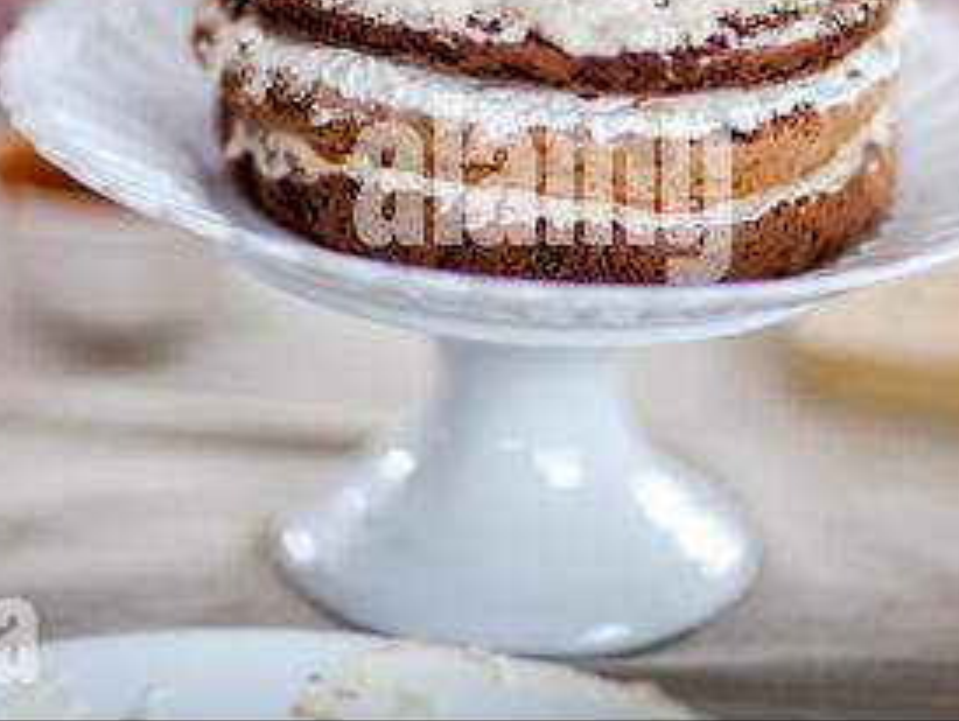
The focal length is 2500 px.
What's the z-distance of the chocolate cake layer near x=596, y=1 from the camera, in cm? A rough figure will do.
roughly 64 centimetres
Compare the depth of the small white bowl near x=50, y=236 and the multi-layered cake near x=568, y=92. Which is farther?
the small white bowl
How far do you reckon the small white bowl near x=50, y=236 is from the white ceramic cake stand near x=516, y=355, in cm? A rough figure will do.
roughly 20 centimetres
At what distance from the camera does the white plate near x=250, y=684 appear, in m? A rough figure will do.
roughly 0.63 metres
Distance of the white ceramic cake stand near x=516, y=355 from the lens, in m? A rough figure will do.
roughly 0.73 metres
